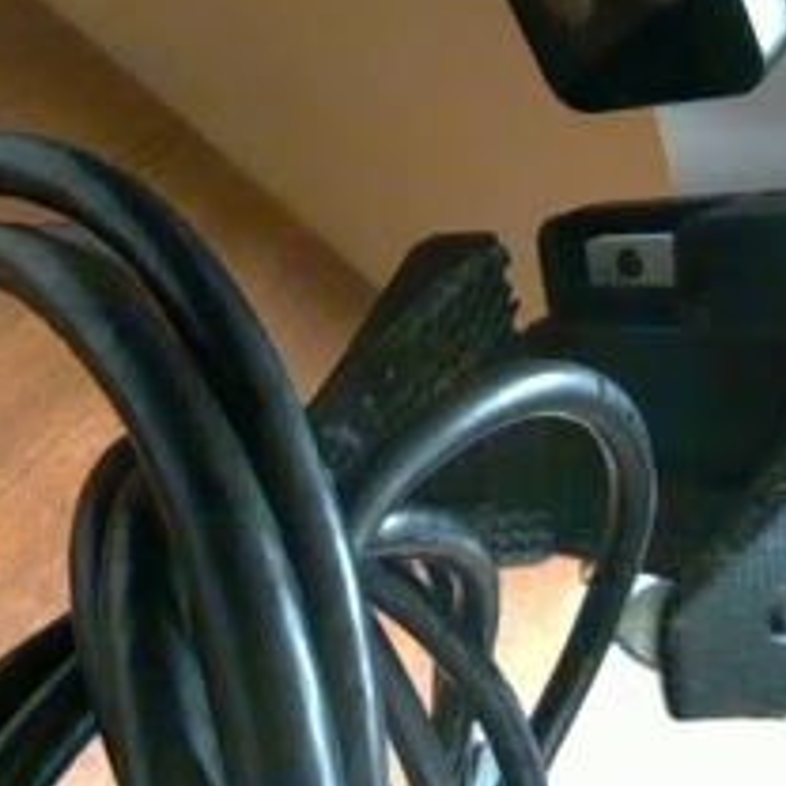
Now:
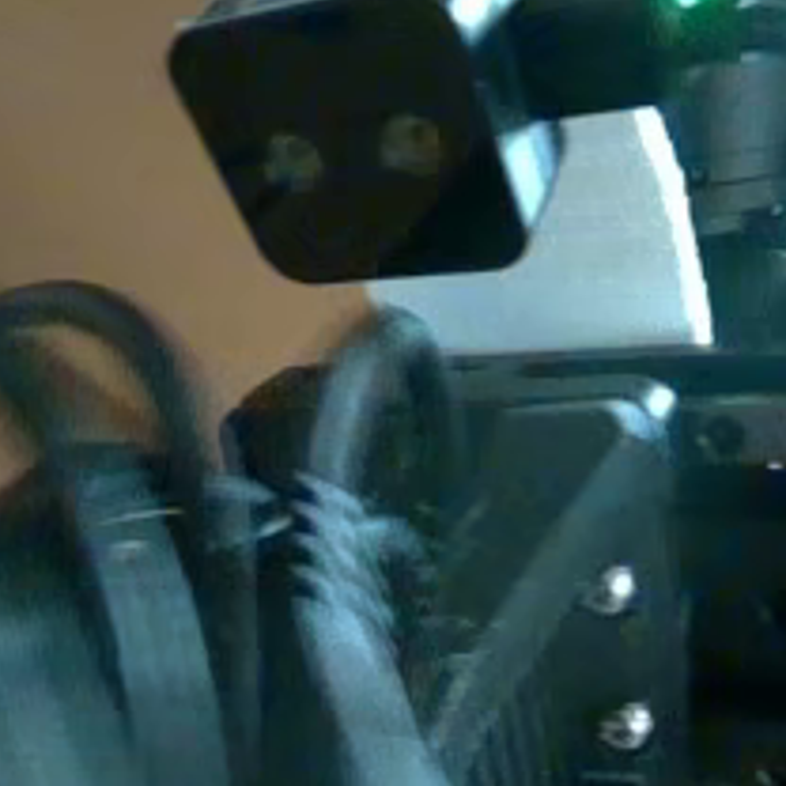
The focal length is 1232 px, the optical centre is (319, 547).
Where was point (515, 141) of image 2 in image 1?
moved
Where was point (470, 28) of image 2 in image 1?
moved
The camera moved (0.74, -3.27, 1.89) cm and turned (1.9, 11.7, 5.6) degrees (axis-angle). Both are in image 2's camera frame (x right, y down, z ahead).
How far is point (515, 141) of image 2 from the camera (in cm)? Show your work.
In image 1: it moved, so can't triangulate
Depth ≈ 15.7 cm
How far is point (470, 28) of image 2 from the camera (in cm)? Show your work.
In image 1: it moved, so can't triangulate
Depth ≈ 14.7 cm
